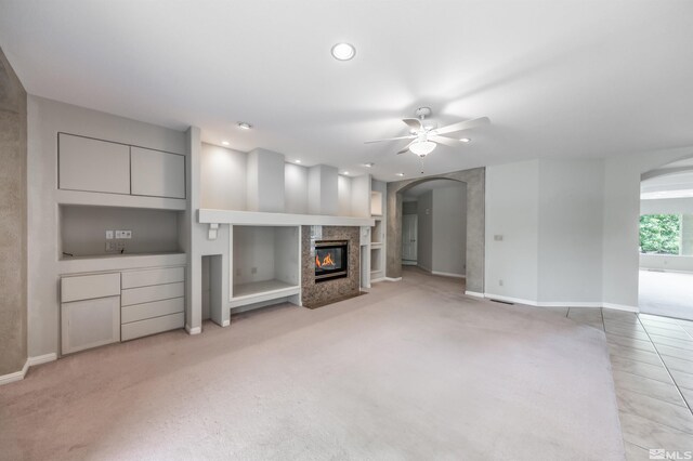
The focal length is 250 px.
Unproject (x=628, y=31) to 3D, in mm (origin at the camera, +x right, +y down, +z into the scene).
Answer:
(1912, -1347, 1699)

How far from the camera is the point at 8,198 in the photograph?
2262mm

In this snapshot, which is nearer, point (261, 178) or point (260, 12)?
point (260, 12)

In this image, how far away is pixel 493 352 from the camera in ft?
9.73

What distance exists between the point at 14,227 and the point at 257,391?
270 centimetres

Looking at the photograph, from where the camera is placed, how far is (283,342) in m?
3.15

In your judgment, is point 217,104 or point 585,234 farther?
point 585,234

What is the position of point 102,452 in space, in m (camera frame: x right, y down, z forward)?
(-1.54, 1.40, 1.58)

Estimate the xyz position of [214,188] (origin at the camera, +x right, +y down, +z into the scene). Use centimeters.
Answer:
(-225, -71, 429)

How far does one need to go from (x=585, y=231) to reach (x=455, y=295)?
2.68m

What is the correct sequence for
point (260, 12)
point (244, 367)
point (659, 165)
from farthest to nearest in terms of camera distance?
1. point (659, 165)
2. point (244, 367)
3. point (260, 12)

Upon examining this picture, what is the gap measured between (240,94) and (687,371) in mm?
5447

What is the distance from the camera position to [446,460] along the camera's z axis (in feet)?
5.06

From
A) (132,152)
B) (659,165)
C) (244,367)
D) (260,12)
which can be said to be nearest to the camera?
(260,12)

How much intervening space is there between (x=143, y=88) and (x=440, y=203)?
25.7 ft

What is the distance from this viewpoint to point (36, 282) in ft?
8.59

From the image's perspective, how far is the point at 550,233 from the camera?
4871 mm

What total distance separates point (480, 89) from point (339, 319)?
11.4 ft

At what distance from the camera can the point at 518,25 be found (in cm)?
165

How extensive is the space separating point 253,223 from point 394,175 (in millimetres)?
3887

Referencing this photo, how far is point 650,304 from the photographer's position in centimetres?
493

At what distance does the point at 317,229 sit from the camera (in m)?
4.89

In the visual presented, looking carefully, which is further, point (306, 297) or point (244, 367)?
point (306, 297)
